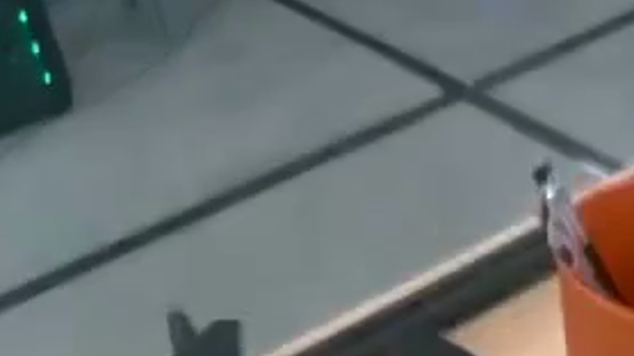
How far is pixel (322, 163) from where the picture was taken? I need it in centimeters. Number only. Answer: 213
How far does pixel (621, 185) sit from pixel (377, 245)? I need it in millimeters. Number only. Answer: 1507
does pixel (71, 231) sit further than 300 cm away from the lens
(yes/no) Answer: No
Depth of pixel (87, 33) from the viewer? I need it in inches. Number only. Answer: 129
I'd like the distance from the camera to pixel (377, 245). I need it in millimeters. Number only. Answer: 1789
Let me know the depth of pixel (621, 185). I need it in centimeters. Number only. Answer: 29
